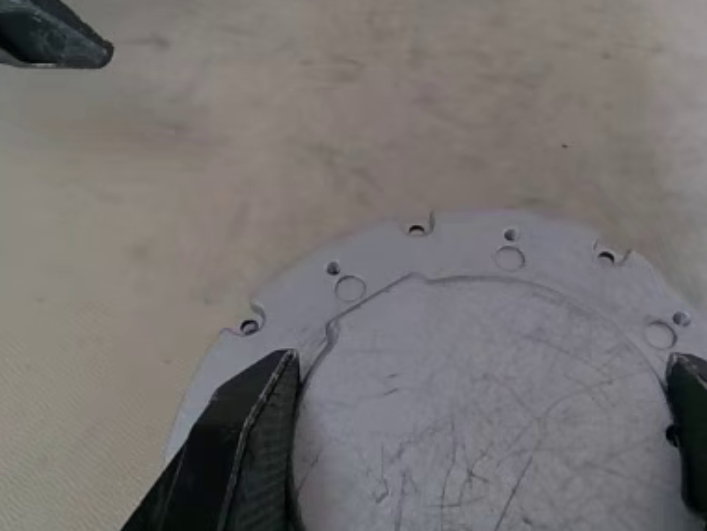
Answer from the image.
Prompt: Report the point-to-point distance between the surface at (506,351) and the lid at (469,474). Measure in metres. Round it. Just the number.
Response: 0.02

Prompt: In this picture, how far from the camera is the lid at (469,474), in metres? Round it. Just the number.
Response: 0.09

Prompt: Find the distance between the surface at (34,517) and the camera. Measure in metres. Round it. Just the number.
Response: 0.13

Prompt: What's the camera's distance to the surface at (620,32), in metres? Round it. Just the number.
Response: 0.21

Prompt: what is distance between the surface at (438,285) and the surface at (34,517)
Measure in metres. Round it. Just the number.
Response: 0.08

